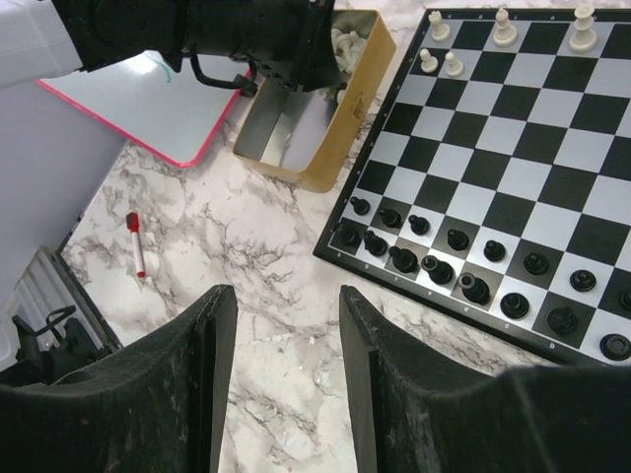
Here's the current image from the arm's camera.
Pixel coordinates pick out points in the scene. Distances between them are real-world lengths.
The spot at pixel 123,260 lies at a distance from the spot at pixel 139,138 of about 18.3 cm.
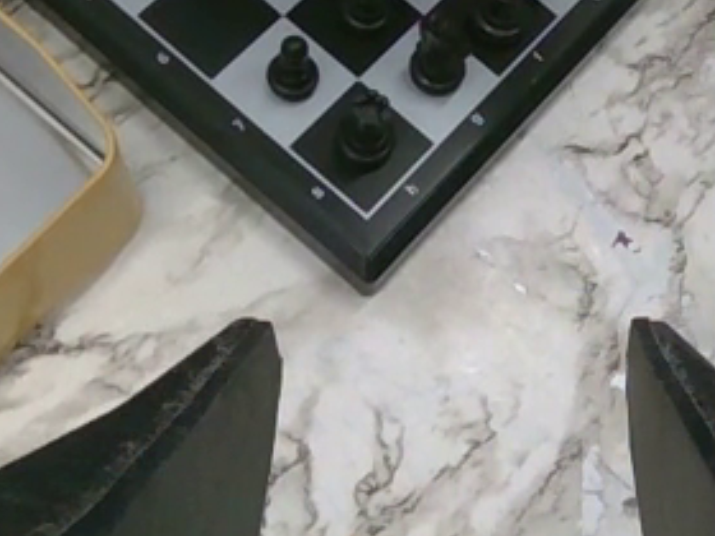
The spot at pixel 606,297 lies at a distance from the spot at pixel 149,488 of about 27.1 cm.
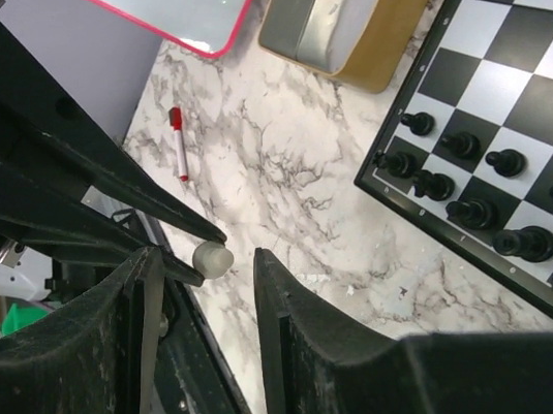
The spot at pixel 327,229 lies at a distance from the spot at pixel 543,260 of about 16.8 cm.
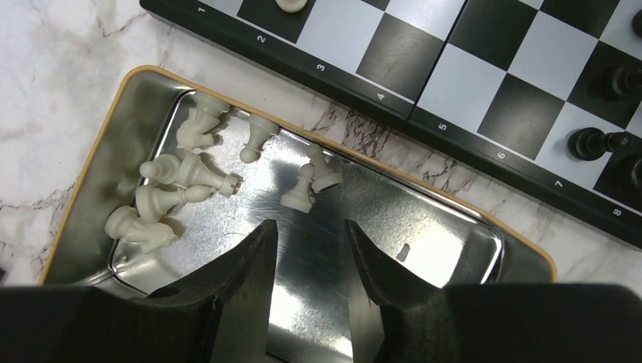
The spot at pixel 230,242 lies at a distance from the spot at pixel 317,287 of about 5.3 cm.
